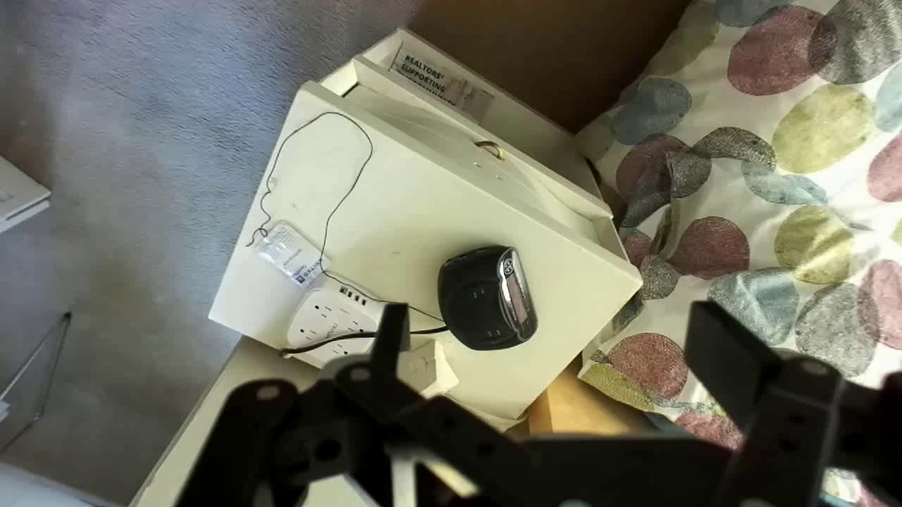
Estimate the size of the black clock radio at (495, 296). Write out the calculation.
Real span ≈ 10.6 cm
Opposite edges: (441, 312), (527, 288)
Apparent span = sqrt((527 - 441)^2 + (312 - 288)^2) = 89 px
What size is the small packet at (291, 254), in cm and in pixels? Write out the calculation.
Real span ≈ 8.0 cm
Opposite edges: (267, 233), (317, 276)
Apparent span = sqrt((317 - 267)^2 + (276 - 233)^2) = 66 px
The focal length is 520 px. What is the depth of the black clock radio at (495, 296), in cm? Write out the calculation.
Depth = focal length * real span / apparent span = 520 * 10.6 / 89 = 61.9 cm
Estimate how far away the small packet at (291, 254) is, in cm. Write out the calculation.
Depth = focal length * real span / apparent span = 520 * 8.0 / 66 = 63.0 cm
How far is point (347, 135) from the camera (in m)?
0.565
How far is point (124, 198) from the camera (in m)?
1.427
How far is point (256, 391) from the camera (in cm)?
10.6
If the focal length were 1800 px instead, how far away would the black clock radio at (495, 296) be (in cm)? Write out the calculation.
Depth = focal length * real span / apparent span = 1800 * 10.6 / 89 = 214.4 cm
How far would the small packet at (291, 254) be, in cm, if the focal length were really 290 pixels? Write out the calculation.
Depth = focal length * real span / apparent span = 290 * 8.0 / 66 = 35.2 cm
